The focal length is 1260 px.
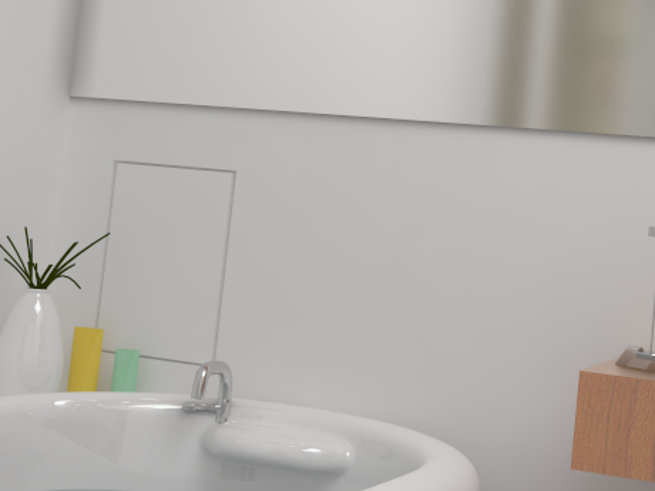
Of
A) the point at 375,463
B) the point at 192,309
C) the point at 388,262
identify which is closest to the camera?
the point at 375,463

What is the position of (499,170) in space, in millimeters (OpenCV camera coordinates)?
(273, -120, 1996)

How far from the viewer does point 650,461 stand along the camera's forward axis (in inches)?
60.8

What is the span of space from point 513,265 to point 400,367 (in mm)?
249

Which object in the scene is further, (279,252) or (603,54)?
(279,252)

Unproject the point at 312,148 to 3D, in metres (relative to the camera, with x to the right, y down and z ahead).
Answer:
(-0.02, -0.16, 2.12)

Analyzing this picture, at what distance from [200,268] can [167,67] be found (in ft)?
1.17

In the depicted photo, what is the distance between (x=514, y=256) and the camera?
6.50 ft

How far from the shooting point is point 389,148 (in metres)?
2.07

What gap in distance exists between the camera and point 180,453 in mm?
2014

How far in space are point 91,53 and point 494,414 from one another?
0.96 metres

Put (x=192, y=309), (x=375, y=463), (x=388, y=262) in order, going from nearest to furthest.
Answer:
(x=375, y=463)
(x=388, y=262)
(x=192, y=309)

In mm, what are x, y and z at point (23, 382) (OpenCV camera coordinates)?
(-484, 216, 2102)

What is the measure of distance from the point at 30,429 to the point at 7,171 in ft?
1.60

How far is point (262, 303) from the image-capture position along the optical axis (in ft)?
7.05

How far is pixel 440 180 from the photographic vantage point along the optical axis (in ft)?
6.67

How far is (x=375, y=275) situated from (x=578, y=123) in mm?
416

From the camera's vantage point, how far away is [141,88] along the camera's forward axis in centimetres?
224

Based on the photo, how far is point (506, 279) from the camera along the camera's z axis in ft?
6.52

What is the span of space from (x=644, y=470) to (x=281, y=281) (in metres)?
0.78

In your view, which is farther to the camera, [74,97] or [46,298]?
[74,97]

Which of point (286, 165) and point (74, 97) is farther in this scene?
point (74, 97)

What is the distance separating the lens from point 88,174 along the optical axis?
7.51 ft
